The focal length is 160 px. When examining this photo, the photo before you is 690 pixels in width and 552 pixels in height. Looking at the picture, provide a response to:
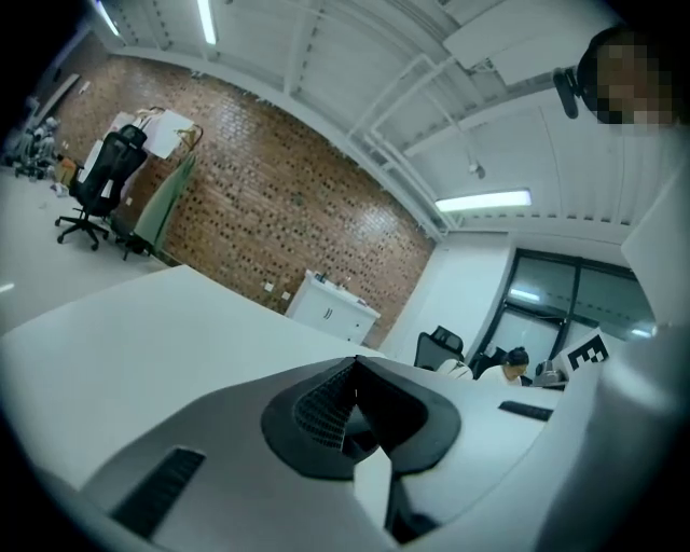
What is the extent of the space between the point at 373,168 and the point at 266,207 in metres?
1.49

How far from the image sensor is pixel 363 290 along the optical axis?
240.2 centimetres

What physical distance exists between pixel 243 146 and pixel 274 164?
46.2cm

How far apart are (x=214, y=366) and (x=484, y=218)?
3147mm

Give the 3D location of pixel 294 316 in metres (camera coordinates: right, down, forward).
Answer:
(-0.584, 0.409, 1.612)

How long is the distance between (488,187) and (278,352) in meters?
2.60

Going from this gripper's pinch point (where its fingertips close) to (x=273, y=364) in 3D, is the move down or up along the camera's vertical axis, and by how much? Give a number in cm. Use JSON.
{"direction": "down", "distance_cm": 10.9}

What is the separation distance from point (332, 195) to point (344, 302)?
134.9cm

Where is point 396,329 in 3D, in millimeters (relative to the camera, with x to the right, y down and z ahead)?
(760, 893, 2657)

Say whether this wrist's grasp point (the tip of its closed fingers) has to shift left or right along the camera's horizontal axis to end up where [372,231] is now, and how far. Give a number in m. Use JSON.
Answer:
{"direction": "right", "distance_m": 0.293}

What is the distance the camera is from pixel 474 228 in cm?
216.6

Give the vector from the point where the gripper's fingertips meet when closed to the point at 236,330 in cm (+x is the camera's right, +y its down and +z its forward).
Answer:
(-24.1, 5.5, 17.3)

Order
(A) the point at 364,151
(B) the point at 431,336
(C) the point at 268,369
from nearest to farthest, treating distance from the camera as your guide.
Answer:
(C) the point at 268,369 → (B) the point at 431,336 → (A) the point at 364,151

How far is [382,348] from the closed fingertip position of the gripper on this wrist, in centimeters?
288.0

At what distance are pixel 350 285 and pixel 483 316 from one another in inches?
69.61

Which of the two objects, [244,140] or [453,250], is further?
[453,250]

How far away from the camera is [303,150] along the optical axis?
1692mm

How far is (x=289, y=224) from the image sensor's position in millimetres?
1834

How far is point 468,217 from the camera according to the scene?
7.537 feet

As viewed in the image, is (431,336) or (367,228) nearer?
(431,336)

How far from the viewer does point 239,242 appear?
1.65 m

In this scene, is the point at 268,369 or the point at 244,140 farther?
the point at 244,140

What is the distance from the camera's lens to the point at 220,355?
0.666ft

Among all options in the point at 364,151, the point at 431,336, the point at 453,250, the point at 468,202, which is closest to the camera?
the point at 431,336

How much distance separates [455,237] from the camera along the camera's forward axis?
8.286ft

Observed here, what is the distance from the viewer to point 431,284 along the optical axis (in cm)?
252.2

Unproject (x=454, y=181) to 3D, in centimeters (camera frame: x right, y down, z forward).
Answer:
(140.8, -130.8, 183.6)
